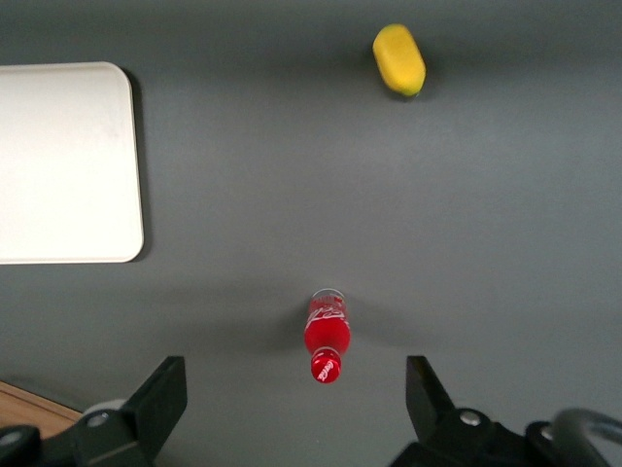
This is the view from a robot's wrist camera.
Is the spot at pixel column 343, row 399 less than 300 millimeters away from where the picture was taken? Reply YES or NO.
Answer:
NO
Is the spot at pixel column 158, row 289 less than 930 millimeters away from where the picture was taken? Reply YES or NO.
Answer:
YES
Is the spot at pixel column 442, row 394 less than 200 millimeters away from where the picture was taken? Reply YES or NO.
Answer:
YES
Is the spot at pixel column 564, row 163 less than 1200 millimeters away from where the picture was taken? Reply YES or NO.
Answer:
YES
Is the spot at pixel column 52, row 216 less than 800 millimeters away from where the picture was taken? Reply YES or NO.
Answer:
YES
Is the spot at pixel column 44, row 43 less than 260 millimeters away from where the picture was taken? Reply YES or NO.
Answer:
NO
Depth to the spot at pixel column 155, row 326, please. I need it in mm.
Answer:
539
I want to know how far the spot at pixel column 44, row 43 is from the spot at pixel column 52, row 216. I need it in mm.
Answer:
232
